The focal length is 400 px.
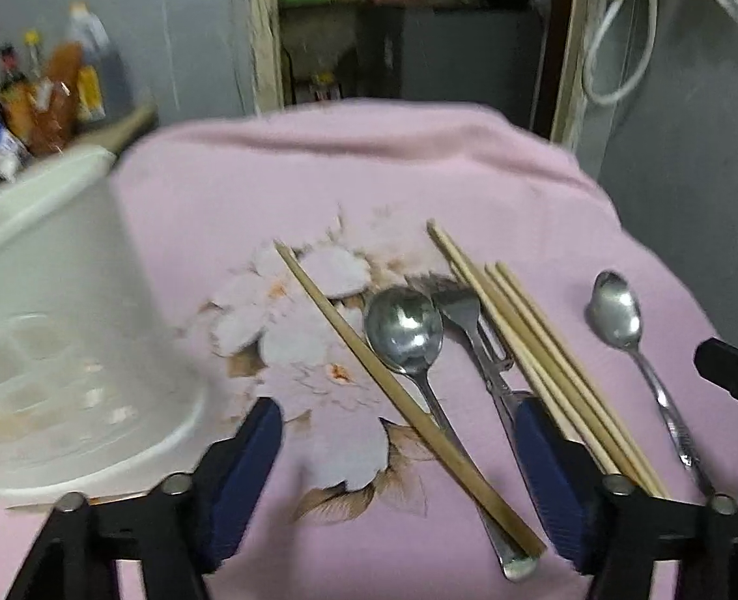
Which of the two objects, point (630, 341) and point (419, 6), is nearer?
point (630, 341)

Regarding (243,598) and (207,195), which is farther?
(207,195)

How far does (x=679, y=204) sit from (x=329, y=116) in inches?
29.58

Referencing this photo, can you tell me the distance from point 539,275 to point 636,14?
869 millimetres

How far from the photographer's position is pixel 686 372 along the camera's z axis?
17.0 cm

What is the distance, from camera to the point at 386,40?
40.71 inches

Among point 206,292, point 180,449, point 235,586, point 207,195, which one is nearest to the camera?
point 235,586

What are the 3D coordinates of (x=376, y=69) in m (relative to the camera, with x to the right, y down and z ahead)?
(0.016, -0.774, 1.185)

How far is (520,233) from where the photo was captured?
0.273 m

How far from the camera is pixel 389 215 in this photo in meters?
0.292

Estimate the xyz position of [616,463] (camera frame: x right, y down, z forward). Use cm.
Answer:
(11.1, 7.5, 14.5)

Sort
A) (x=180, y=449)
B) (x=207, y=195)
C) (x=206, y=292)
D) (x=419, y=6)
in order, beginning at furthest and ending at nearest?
(x=419, y=6)
(x=207, y=195)
(x=206, y=292)
(x=180, y=449)

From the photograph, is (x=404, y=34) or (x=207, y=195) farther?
(x=404, y=34)

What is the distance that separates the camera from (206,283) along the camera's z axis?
24.3 centimetres

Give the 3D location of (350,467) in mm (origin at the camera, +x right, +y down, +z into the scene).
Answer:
(-8, 68, 153)

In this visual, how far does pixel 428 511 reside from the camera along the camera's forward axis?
14.1cm

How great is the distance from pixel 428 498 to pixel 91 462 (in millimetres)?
138

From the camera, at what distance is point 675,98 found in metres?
0.578

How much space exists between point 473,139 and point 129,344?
0.335 m

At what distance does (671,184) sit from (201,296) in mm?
908

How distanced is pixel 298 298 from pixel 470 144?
0.233 meters

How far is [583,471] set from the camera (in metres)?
0.074

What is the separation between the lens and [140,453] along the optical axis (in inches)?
5.32
